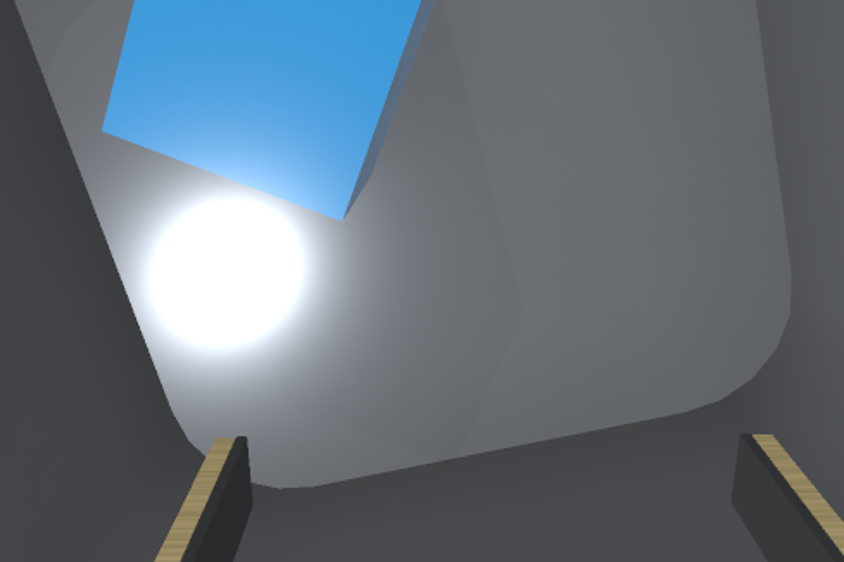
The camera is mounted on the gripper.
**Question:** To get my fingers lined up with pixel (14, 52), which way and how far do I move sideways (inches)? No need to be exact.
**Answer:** My estimate is 4 in to the left.

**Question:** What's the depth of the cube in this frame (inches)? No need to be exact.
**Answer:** The camera is 6 in from the cube.

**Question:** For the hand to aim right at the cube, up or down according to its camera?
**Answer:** Up, in the image.

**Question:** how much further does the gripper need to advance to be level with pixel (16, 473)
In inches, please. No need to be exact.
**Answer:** 1 in along the approach axis.

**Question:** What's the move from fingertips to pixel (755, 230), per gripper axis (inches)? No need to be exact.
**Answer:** Roughly 3 in to the right, 1 in up and 3 in forward.

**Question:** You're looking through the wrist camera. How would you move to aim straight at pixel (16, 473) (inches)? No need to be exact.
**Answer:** Move the gripper 4 in to the left and 1 in down.

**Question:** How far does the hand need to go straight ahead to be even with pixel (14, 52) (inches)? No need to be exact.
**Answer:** About 3 in.

